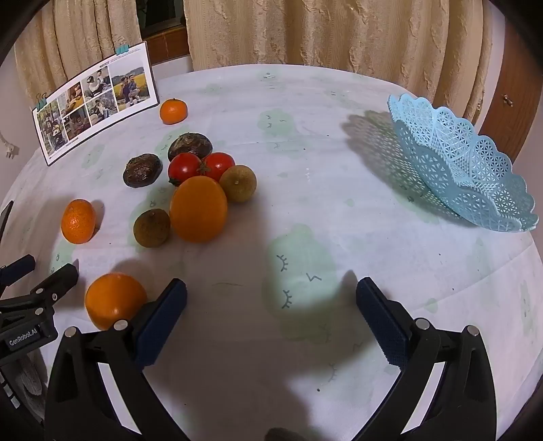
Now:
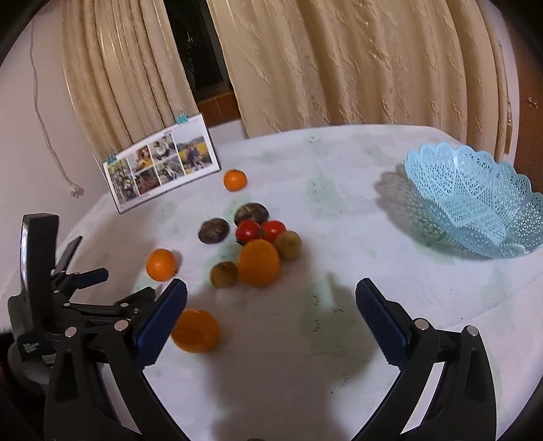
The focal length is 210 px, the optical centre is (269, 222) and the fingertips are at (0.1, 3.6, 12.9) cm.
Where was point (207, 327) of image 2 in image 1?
[128, 297]
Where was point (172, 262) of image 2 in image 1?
[91, 216]
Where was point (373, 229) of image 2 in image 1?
[345, 172]
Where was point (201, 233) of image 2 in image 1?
[126, 174]
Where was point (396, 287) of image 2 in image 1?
[382, 246]
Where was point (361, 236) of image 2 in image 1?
[332, 180]
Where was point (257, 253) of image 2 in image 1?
[196, 196]
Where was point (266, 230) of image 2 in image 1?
[208, 165]
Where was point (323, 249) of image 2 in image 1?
[285, 191]
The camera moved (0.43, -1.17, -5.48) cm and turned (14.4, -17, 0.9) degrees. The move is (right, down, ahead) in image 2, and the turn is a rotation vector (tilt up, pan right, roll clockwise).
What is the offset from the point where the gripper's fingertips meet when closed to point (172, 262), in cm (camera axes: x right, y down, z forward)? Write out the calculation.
In image 1: (91, 216)
Lens distortion: too large to triangulate
Depth by eye ≈ 21.4 cm
Right of the camera ≈ -10.9 cm
Down from the camera ≈ 4.4 cm
From the fingertips = (right, down, depth) − fingertips = (-10.9, 4.4, 21.4) − (0.1, 3.6, 12.9) = (-11.0, 0.8, 8.5) cm
Is that point where the fingertips would close? no
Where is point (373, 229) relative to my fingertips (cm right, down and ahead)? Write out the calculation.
In image 1: (345, 172)
Lens distortion: too large to triangulate
Depth by eye ≈ 20.6 cm
Right of the camera ≈ 11.2 cm
Down from the camera ≈ 0.8 cm
From the fingertips = (right, down, depth) − fingertips = (11.2, 0.8, 20.6) − (0.1, 3.6, 12.9) = (11.1, -2.8, 7.7) cm
Is that point where the fingertips would close? no
